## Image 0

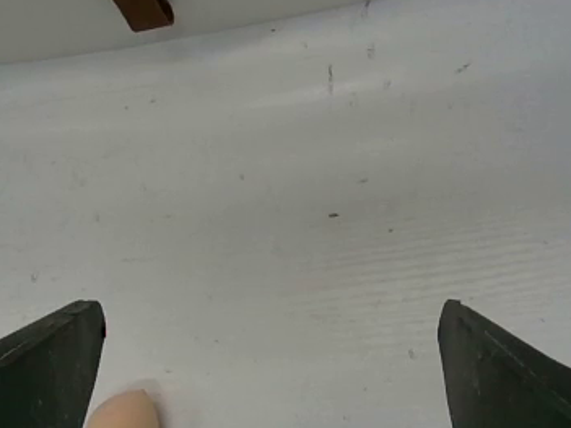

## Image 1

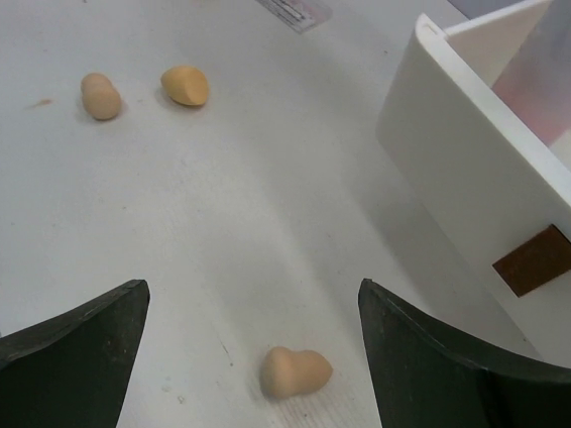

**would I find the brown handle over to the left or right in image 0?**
left

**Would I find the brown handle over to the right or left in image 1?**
right

